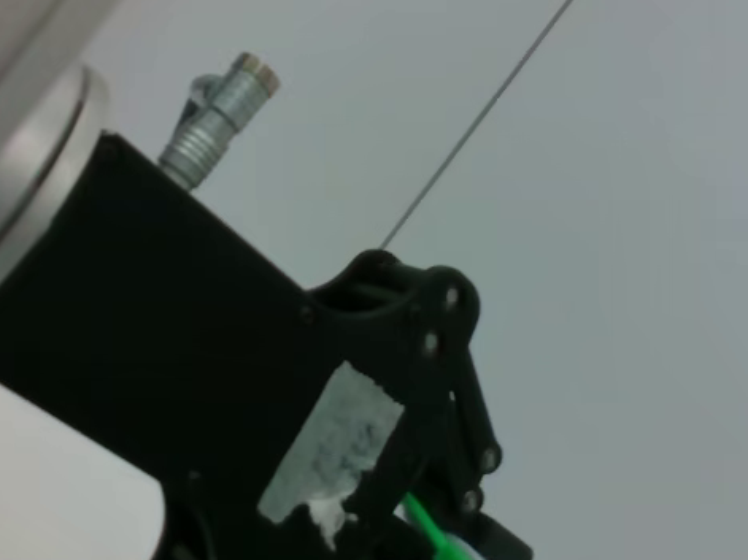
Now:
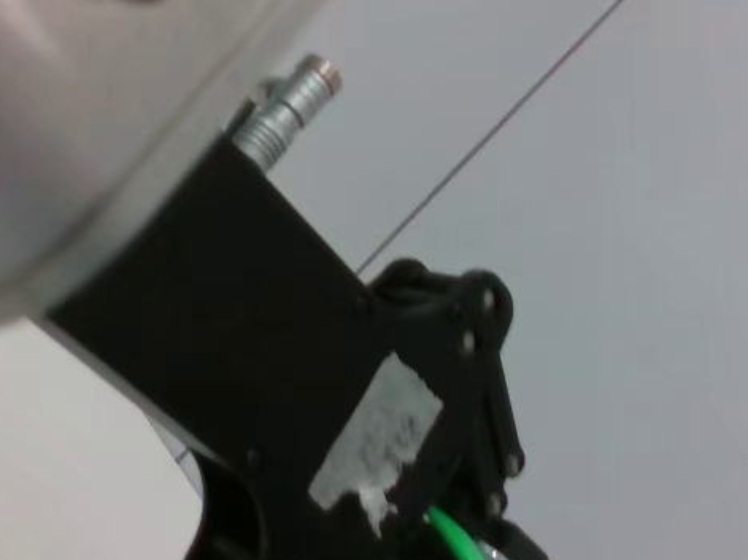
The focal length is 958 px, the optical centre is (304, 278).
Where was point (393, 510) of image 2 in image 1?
[351, 519]
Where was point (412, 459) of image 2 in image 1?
[371, 466]
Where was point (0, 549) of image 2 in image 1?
out of view
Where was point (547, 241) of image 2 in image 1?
[558, 205]
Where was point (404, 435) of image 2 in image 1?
[361, 443]
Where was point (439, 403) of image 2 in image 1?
[400, 408]
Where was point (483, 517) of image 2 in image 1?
[458, 515]
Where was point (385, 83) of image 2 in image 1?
[378, 62]
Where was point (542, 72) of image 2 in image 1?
[536, 31]
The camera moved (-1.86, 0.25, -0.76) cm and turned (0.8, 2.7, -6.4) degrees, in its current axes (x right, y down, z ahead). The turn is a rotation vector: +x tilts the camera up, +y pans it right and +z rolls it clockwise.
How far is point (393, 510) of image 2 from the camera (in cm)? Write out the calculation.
Same point in image 1: (351, 519)
Lens distortion: small
Corrected for the turn = (351, 519) rotated by (-0.8, -2.7, 6.4) degrees = (278, 534)
Parallax in x = 278 - 393 = -115 px
Pixels from centre = 278 - 304 = -26 px
Depth = (focal length · move right - pixels from centre · move ahead) / parallax = (958 · (-1.86) - (-26) · (-0.76)) / (-115) = (-1781.88 - 19.76) / (-115) = -1801.64 / (-115) = 15.7 cm
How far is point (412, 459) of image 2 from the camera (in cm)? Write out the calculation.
Same point in image 1: (371, 466)
Lens distortion: small
Corrected for the turn = (371, 466) rotated by (-0.8, -2.7, 6.4) degrees = (304, 483)
Parallax in x = 304 - 412 = -108 px
Pixels from centre = 304 - 304 = 0 px
Depth = (focal length · move right - pixels from centre · move ahead) / parallax = (958 · (-1.86) - 0 · (-0.76)) / (-108) = (-1781.88 - 0) / (-108) = -1781.88 / (-108) = 16.5 cm
